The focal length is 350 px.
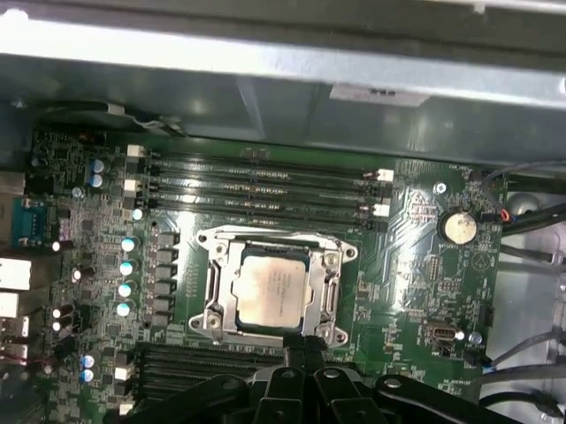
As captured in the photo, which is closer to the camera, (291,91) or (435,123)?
(291,91)

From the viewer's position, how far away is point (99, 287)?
228 mm

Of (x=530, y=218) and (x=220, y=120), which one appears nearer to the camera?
(x=220, y=120)

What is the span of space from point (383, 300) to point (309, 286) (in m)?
0.051

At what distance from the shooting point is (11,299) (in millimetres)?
199

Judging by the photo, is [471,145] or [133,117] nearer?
[471,145]

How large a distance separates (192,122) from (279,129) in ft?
0.174

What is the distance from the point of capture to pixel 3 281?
0.198 metres

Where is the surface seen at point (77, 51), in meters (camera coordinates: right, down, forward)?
(-0.043, -0.034, 0.072)

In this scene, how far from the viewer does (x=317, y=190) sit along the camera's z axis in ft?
0.731

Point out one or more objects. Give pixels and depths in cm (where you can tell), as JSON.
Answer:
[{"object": "green circuit board", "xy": [415, 292], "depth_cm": 22.8}, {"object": "grey metal wall", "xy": [264, 71], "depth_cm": 7.3}, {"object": "cpu", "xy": [273, 285], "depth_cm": 21.9}, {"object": "white sticker", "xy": [377, 94]}]

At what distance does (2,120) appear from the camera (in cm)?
16.7

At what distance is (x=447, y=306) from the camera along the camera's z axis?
229 mm

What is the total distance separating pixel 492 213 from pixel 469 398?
125mm

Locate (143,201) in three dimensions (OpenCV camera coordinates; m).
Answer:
(-0.085, -0.009, 0.213)

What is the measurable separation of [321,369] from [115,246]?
6.55 inches

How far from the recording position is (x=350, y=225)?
0.224 m

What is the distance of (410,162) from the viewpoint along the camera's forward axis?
0.223m
